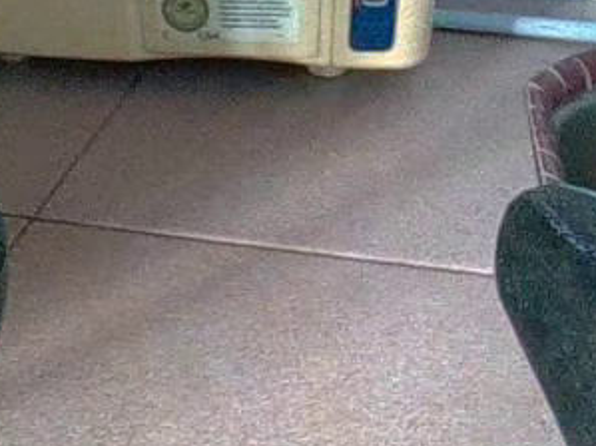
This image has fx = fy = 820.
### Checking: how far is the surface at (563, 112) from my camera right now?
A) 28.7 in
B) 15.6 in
B

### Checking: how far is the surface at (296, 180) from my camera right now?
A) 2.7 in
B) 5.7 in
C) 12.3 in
C

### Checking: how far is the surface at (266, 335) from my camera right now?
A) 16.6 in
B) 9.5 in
B

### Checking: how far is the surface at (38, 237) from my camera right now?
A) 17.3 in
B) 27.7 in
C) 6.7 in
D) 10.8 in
D

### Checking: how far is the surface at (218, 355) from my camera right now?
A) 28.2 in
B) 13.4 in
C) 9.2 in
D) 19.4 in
C

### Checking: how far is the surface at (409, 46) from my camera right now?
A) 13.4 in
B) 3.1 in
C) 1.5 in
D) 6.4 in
A

